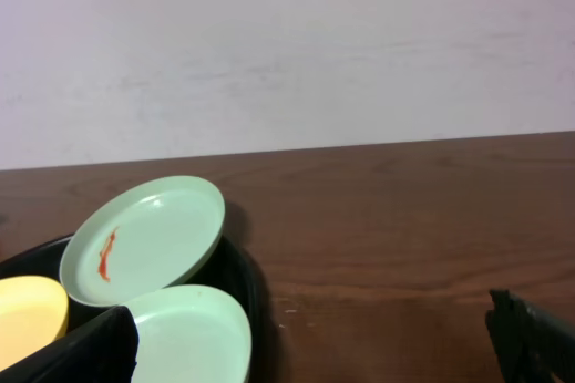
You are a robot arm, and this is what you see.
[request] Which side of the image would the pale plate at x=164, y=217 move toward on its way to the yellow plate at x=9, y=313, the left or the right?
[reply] left
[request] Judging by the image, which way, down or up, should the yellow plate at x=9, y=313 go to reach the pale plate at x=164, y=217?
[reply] up
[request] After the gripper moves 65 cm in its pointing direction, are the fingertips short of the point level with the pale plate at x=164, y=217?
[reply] no
